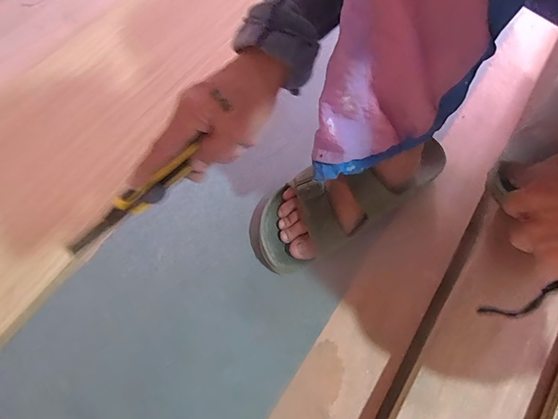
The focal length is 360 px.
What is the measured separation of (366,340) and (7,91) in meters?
0.63

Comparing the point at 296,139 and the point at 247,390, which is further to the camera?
the point at 296,139

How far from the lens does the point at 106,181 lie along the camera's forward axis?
49.3 cm

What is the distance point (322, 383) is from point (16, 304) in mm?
370

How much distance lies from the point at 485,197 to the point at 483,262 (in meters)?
0.12

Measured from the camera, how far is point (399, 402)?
0.40m

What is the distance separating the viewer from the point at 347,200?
439 millimetres

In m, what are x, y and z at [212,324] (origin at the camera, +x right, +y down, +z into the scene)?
(-0.086, 0.147, 0.463)

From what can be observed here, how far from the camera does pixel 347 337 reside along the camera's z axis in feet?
1.48

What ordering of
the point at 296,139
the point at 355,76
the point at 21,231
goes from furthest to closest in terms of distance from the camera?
1. the point at 296,139
2. the point at 21,231
3. the point at 355,76

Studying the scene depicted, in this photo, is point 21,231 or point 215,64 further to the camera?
point 215,64

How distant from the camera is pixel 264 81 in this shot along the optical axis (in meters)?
0.30

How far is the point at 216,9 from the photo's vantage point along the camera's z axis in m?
0.61

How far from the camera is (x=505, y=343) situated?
0.42 m

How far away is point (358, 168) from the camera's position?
331 millimetres

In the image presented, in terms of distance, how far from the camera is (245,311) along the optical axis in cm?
47.0

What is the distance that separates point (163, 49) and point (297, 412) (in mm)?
556

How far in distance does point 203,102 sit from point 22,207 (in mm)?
322

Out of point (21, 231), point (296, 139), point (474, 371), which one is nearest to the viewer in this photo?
point (474, 371)

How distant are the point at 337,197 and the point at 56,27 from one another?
1.826 ft

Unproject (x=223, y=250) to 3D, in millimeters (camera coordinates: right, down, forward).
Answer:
(-75, 56, 490)

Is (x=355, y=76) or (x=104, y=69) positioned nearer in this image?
(x=355, y=76)

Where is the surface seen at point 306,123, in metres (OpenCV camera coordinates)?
(0.042, -0.132, 0.556)
